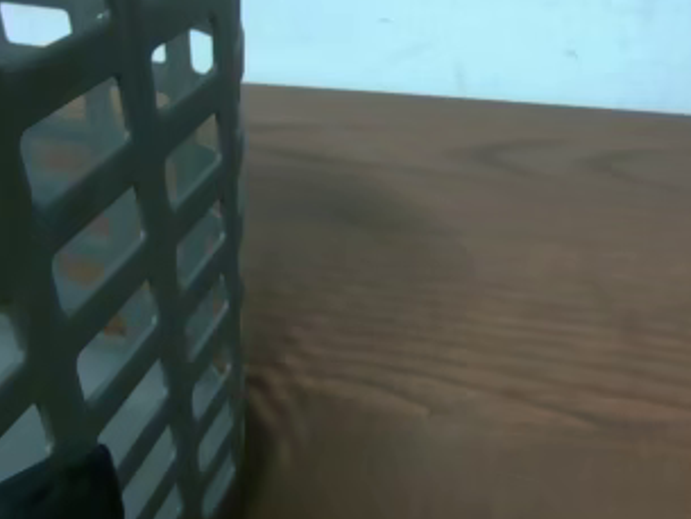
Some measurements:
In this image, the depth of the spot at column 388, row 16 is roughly fifty-seven centimetres.
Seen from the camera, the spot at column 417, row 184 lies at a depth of forty-seven centimetres.
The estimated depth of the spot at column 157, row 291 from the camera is eighteen centimetres.
